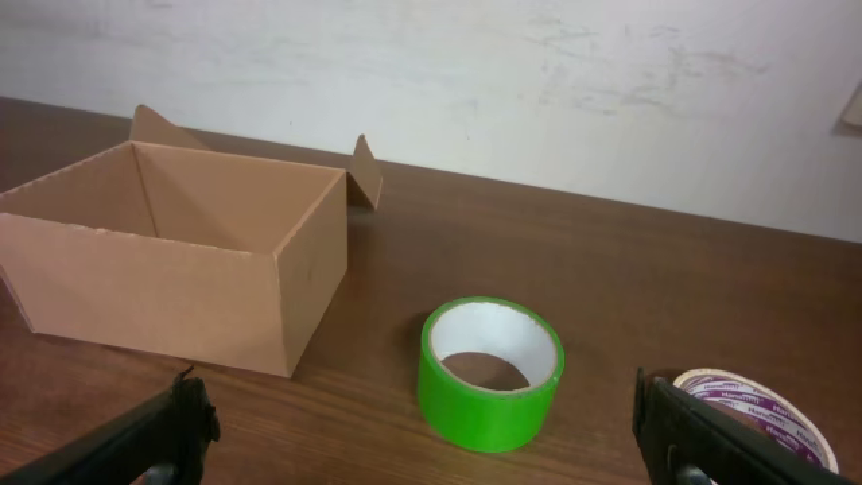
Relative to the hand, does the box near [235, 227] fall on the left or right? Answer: left
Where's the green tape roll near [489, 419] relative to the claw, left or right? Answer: right
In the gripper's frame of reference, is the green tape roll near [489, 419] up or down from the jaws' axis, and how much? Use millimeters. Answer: down: 124
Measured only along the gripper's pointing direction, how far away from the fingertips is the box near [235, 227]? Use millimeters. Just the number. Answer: 298
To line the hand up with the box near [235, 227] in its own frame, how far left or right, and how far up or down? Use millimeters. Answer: left: 179, then down: 84
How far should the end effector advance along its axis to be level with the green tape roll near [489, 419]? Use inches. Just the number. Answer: 4.4
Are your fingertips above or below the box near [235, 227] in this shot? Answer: below
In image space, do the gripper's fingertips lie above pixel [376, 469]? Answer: yes
